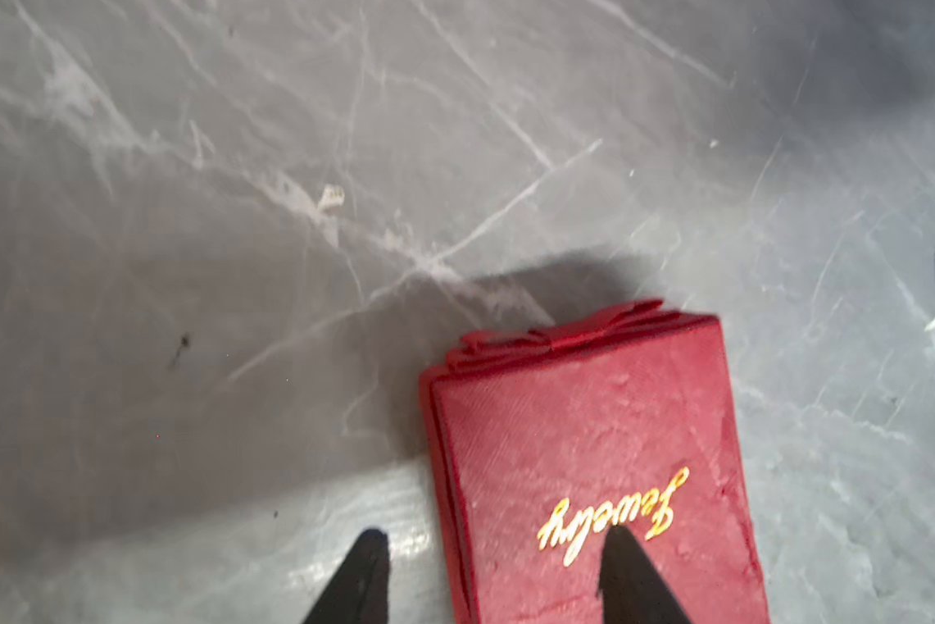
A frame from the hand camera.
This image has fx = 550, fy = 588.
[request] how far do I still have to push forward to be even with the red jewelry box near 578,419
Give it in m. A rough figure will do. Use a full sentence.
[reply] In the pointing direction, the distance still to close between the jaws and the red jewelry box near 578,419 is 0.05 metres.
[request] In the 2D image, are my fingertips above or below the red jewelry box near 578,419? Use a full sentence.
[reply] The fingertips appear below the red jewelry box near 578,419 in the 2D image.
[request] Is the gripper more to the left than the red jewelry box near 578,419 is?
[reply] yes
